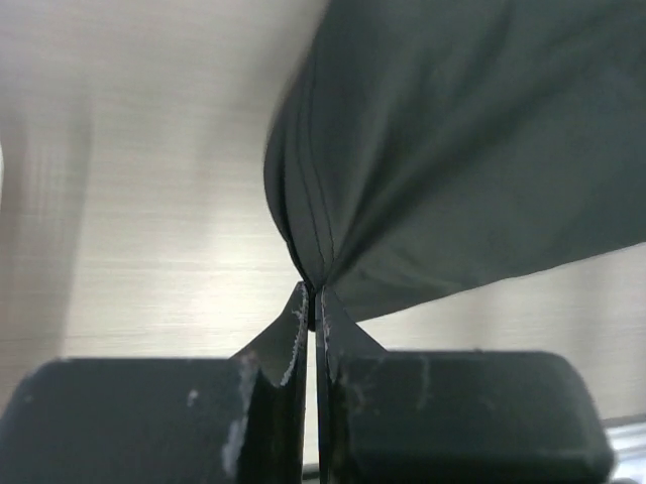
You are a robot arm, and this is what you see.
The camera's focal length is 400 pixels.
- As seen in the photo, which lies farther from the camera: the surface at (207, 255) or the surface at (473, 397)?
- the surface at (207, 255)
- Give an estimate of the distance between the surface at (85, 90) and the surface at (207, 255). Use inches. A rough figure will do.
- 7 inches
- More than 1.4 inches between the camera and the surface at (342, 347)?
- yes
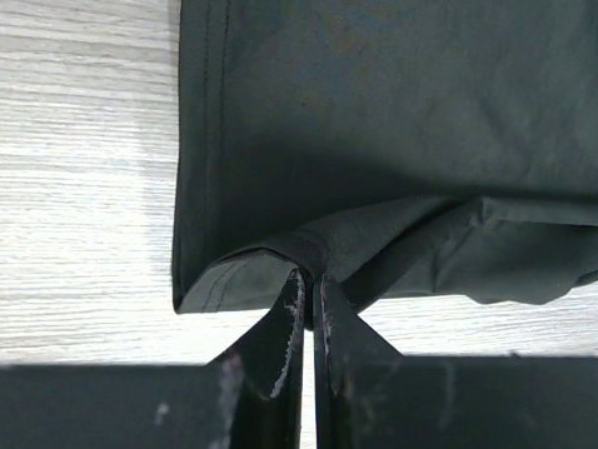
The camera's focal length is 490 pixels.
- As seen in the photo, which lies farther from the camera: the surface at (349, 260) or the surface at (584, 437)?
- the surface at (349, 260)
- Give an estimate of the distance between the surface at (584, 437) and the surface at (207, 269). Use inches. A rough figure will do.
- 8 inches
- More than 5 inches between the camera and the surface at (577, 85)?
- yes
